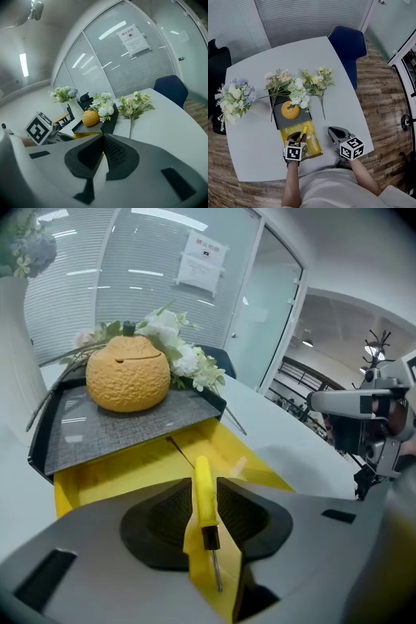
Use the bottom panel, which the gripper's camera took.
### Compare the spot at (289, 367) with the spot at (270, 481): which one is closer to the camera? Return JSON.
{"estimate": "spot at (270, 481)"}

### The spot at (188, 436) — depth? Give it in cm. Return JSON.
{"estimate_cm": 18.9}

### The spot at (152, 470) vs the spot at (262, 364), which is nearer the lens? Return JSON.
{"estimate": "spot at (152, 470)"}

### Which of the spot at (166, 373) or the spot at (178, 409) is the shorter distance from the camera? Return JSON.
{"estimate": "spot at (166, 373)"}

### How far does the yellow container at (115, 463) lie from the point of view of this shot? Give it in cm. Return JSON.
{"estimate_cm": 12.2}

